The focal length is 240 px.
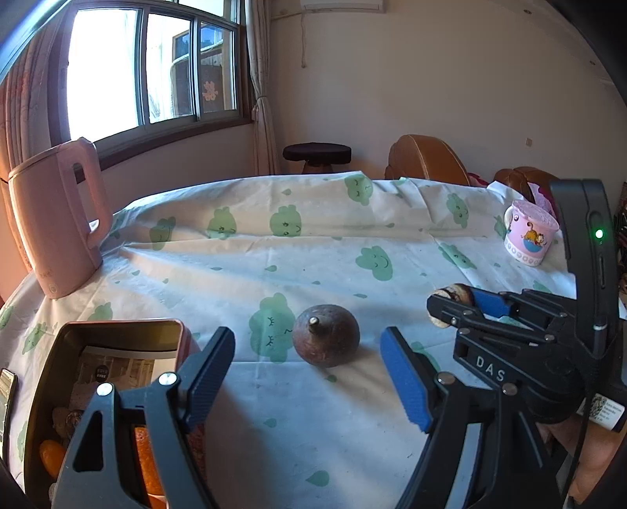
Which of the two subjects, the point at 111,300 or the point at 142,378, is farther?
the point at 111,300

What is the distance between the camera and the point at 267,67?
1.645 meters

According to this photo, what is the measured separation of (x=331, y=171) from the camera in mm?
2010

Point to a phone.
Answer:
(6, 396)

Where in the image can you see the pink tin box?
(122, 327)

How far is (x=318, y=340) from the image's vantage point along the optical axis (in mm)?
152

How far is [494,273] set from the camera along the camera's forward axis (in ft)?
0.849

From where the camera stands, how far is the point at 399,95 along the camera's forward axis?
1.727 metres

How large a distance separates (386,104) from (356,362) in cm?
244.2

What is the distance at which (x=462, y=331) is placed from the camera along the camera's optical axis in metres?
0.108

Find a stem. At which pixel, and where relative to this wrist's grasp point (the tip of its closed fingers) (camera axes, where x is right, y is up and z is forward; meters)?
(313, 322), offset (0.004, 0.003, 0.010)

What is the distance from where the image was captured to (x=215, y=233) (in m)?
0.315

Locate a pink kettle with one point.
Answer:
(55, 219)

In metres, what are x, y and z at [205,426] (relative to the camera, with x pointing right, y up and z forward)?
(-0.070, -0.111, 0.130)

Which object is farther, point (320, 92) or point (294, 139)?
point (294, 139)

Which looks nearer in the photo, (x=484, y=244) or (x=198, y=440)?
(x=198, y=440)

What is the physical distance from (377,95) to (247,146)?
1.348 metres

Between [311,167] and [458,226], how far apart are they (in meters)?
1.809

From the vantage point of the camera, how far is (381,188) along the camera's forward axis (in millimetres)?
346

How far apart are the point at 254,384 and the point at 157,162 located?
4.565 feet

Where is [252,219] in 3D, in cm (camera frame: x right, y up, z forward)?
(-7.6, 6.9, 32.5)
